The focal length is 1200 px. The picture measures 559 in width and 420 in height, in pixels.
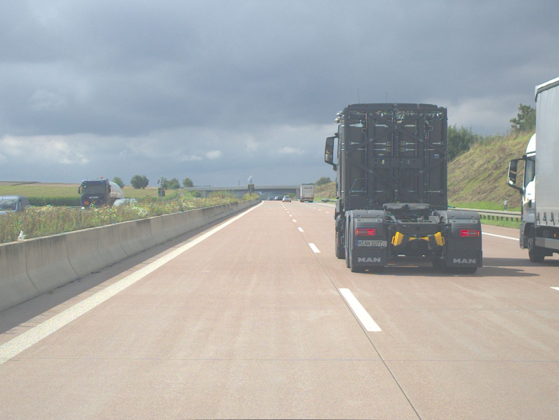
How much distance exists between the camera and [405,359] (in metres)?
11.2

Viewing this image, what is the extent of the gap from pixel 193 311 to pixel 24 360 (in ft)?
15.6

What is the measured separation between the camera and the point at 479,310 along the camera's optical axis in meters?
15.9

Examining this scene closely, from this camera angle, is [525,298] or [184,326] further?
[525,298]

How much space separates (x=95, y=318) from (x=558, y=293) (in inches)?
306

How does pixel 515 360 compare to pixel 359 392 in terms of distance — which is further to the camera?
pixel 515 360

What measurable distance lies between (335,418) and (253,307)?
7972mm

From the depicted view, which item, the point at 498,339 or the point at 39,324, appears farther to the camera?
the point at 39,324

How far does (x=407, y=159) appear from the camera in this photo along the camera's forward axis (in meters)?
25.6

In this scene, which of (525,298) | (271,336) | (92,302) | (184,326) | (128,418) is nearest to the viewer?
(128,418)

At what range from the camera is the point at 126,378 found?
989 cm

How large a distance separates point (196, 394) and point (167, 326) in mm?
4687

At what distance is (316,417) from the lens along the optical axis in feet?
27.3

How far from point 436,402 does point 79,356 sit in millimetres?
3681

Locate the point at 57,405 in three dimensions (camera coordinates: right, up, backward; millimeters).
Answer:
(-1601, -1394, -8620)

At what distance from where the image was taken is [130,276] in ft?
71.2

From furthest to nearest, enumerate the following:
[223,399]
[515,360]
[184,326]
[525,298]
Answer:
1. [525,298]
2. [184,326]
3. [515,360]
4. [223,399]

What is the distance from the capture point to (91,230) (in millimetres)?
22727

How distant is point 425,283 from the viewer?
2059cm

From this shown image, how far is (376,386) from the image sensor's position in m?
9.59

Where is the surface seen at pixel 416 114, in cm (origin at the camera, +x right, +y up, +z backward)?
(295, 205, -2586)

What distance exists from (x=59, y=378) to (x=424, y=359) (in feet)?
11.3

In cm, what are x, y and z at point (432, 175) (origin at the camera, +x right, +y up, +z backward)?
(327, 73, -2571)
